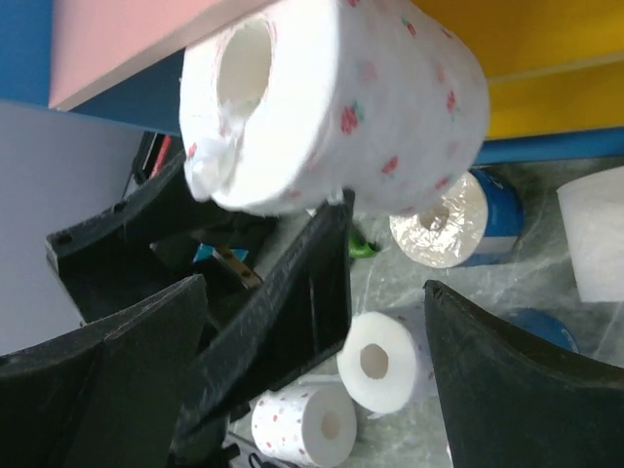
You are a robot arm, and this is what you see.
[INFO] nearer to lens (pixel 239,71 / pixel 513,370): Pixel 513,370
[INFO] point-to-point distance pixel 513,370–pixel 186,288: 4 in
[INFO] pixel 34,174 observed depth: 28 in
